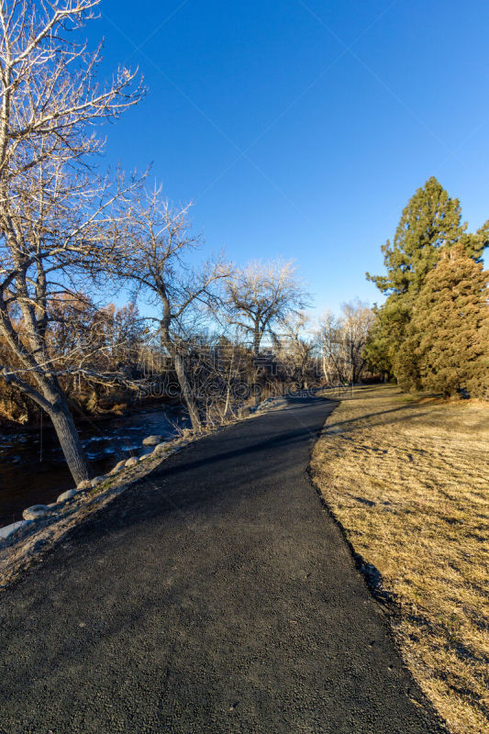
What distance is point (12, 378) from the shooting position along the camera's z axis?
16.6ft

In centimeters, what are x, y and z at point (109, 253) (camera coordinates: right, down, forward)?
(-277, -233, 579)

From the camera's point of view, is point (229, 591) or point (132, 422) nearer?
point (229, 591)

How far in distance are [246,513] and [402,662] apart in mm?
2351

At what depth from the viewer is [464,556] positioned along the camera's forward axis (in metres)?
2.82

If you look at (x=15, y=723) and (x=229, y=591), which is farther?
(x=229, y=591)

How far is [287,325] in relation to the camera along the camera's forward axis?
84.9ft

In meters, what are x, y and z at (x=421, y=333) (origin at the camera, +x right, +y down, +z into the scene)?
(8.35, -1.58, 13.28)

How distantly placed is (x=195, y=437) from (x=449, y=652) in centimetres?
745

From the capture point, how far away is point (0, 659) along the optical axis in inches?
80.0

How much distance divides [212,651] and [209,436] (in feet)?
22.6

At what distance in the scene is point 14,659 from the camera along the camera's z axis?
203 centimetres

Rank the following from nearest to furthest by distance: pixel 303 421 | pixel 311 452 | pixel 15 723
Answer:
pixel 15 723, pixel 311 452, pixel 303 421

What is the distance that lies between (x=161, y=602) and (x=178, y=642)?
47 centimetres

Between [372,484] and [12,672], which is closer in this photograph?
[12,672]

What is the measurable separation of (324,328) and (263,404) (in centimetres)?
2175

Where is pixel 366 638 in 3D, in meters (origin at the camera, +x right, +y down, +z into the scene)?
(0.88, 1.97, 2.04)

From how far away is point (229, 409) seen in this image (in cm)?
1266

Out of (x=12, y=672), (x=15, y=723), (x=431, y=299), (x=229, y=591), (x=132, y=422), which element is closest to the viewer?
(x=15, y=723)

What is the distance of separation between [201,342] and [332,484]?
890cm

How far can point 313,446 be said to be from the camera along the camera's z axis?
725 centimetres

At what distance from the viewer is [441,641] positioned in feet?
6.46

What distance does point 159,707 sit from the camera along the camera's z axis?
1.67 meters
